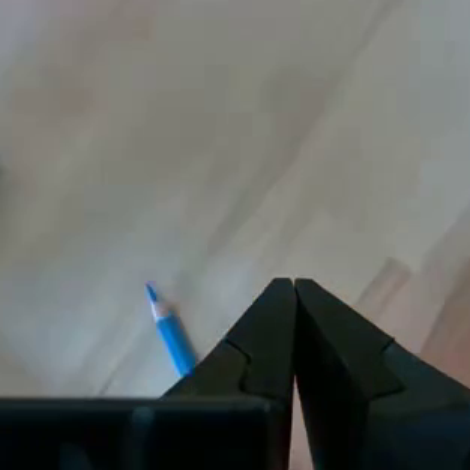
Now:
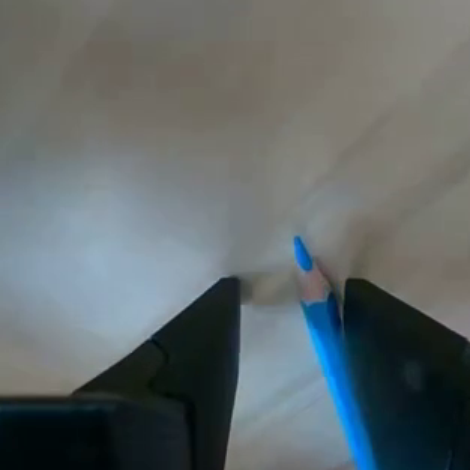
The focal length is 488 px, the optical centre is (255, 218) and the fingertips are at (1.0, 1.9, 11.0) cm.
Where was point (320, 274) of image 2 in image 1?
[163, 302]
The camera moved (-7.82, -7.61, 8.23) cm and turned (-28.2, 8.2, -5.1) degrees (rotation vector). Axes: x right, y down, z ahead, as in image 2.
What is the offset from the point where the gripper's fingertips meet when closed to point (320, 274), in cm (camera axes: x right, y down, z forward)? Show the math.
Match in image 1: (163, 302)
Lens distortion: small
Without the rotation = (163, 302) rotated by (28.2, -8.2, 5.1) degrees = (85, 41)
Shift in x = 85 - 320 = -235 px
Pixels from centre = 85 - 255 = -170 px
Depth = (focal length · move right - pixels from centre · move ahead) / shift = (488 · (-7.82) - (-170) · 8.23) / (-235) = (-3816.16 - (-1399.1)) / (-235) = -2417.06 / (-235) = 10.3 cm
Right of the camera = (x - centre x) · depth / focal length = (320 - 255) · 10.3 / 488 = 1.4 cm
Down from the camera = (y - centre y) · depth / focal length = (274 - 218) · 10.3 / 488 = 1.2 cm
Offset = (right, down, depth) - fingertips = (1.4, 1.2, 10.3) - (1.0, 1.9, 11.0) = (0.4, -0.7, -0.7) cm
Between the fingers? yes
